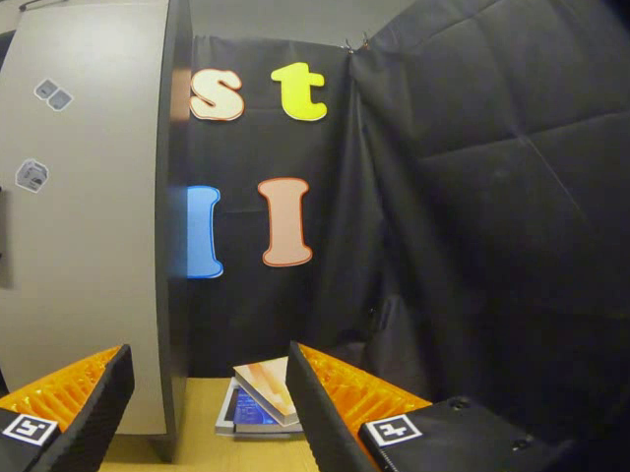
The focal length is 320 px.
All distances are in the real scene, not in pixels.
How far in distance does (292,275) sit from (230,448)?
646 mm

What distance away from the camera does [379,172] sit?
1061 millimetres

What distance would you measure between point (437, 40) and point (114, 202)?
920mm

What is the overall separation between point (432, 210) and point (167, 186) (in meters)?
0.704

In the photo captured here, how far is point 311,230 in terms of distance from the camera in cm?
106.2

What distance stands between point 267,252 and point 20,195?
77.0 centimetres

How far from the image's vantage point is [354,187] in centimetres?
110.1

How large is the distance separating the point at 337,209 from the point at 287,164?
244 mm

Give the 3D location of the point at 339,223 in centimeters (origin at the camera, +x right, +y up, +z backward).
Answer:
(8.5, 4.7, -109.0)

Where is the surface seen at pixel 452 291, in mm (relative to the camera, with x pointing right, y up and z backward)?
(381, -167, -784)

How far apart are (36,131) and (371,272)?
103.7 cm

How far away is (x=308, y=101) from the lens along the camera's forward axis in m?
1.047

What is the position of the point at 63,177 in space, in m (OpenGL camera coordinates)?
(-0.306, 0.083, -0.290)

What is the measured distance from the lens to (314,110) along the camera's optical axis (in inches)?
41.61

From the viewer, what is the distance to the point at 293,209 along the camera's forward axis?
1022mm

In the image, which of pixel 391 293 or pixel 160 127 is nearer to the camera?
pixel 160 127

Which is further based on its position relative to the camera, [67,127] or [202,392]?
[202,392]

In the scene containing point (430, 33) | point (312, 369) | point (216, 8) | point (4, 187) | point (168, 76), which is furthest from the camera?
point (216, 8)

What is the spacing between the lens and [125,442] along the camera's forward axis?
413 mm

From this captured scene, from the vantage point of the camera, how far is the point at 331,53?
1.091m

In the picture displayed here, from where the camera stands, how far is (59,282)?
0.980 ft

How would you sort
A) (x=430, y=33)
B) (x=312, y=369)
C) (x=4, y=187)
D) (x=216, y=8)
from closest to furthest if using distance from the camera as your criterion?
(x=312, y=369) → (x=4, y=187) → (x=430, y=33) → (x=216, y=8)

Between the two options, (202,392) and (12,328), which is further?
(202,392)
